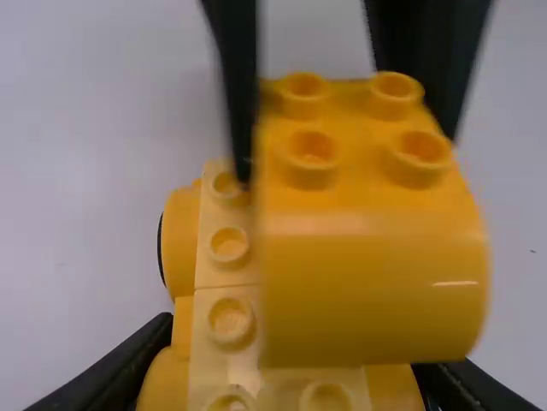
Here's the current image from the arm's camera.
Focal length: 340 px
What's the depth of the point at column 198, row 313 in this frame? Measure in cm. 6.3
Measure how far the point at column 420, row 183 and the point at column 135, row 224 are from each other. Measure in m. 0.106
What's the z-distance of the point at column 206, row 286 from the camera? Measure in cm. 6.5
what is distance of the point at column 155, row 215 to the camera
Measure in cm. 12.6
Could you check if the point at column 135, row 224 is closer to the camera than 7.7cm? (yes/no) No.
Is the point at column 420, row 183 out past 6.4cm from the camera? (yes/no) No.
